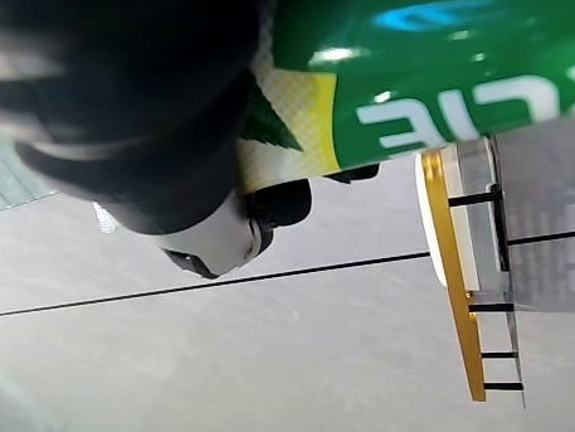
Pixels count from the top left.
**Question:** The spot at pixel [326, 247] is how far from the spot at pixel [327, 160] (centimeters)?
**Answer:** approx. 33.5 cm

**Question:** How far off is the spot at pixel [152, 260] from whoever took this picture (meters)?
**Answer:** approx. 0.498 m

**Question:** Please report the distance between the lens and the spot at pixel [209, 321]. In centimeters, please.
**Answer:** approx. 54.1 cm

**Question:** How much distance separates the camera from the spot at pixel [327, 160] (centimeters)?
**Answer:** approx. 9.3 cm

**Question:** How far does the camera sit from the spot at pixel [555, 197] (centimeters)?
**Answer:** approx. 34.8 cm

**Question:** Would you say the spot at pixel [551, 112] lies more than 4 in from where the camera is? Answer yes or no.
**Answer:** no

